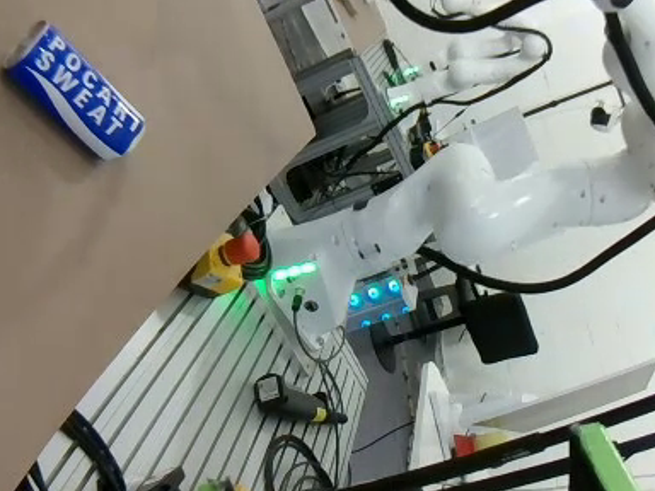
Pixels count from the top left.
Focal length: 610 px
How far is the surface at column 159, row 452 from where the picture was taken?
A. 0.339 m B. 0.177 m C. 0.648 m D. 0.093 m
C. 0.648 m
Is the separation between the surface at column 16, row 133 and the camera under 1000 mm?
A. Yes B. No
A. Yes
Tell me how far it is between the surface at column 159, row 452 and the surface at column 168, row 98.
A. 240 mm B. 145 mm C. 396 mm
C. 396 mm
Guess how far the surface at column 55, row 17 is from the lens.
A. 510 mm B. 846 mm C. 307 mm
A. 510 mm
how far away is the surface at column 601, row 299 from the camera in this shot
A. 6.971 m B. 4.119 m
B. 4.119 m
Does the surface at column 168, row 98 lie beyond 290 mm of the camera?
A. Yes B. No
A. Yes
